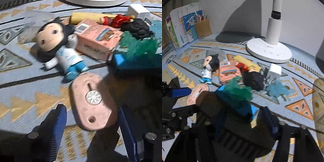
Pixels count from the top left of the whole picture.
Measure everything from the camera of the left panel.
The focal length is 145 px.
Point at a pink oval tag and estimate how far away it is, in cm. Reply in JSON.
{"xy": [93, 102], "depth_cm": 12.7}
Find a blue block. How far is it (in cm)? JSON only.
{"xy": [142, 62], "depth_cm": 15.6}
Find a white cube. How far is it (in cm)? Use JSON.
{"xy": [138, 11], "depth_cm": 20.1}
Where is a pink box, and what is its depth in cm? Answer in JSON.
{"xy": [98, 39], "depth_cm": 16.1}
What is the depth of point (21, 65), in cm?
15.8
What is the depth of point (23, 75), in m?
0.150
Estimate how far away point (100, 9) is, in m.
0.242
